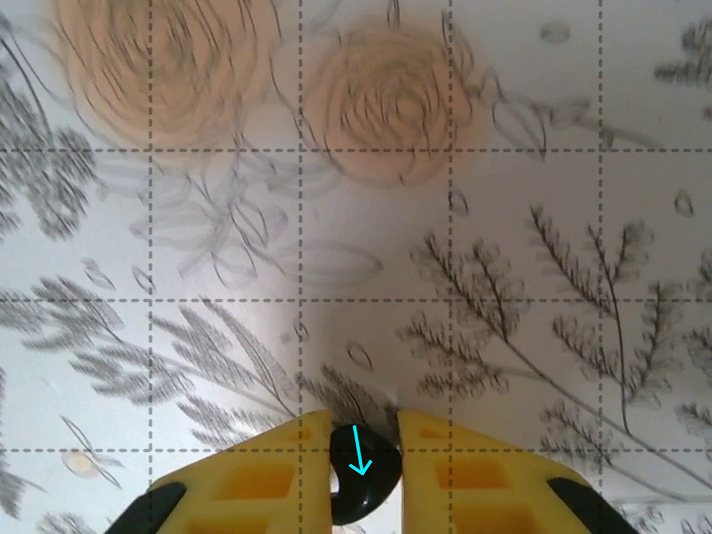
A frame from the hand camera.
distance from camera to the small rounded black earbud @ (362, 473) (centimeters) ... 9
